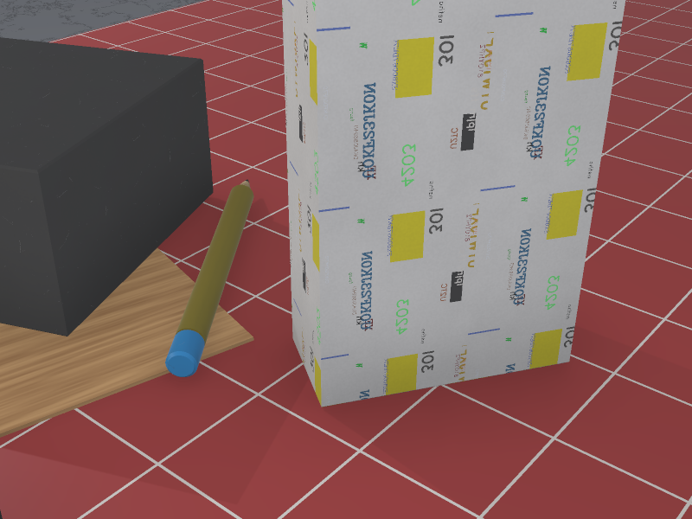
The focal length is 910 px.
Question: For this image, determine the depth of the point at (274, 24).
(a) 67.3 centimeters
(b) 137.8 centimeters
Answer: a

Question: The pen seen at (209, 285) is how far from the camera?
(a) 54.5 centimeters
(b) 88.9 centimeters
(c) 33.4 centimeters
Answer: c

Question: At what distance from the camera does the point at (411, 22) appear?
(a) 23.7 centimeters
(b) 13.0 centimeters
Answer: a

